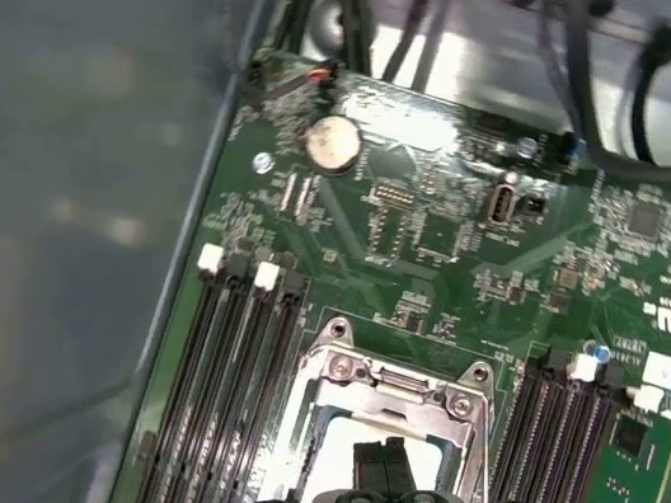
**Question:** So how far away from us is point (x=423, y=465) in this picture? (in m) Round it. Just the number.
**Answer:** 0.18

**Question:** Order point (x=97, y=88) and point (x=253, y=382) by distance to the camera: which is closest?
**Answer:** point (x=97, y=88)

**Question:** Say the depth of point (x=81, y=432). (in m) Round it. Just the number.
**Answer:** 0.15

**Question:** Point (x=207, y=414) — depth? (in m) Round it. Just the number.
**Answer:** 0.19

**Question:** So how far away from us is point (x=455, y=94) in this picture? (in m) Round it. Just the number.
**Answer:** 0.21

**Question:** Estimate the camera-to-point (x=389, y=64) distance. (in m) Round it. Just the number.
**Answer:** 0.21

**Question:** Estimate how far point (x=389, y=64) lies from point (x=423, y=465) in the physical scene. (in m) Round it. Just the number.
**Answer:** 0.16

